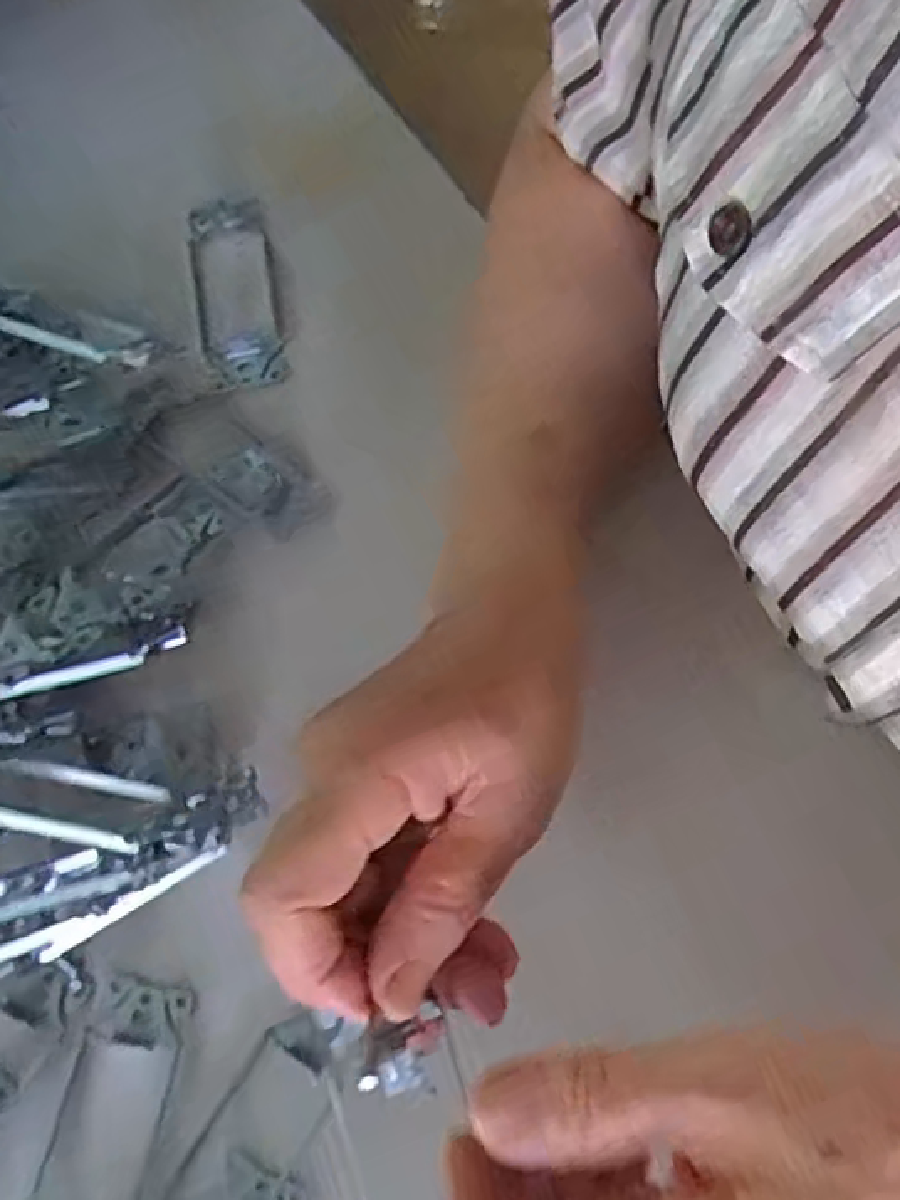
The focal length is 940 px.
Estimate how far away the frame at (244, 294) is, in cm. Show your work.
Opposite edges: (226, 199), (248, 388)
Actual size ≈ 8.9 cm
Apparent size = √((248 - 226)² + (388 - 199)²) = 190 px
Distance = focal length × actual size / apparent size = 940 × 8.9 / 190 = 44.0 cm
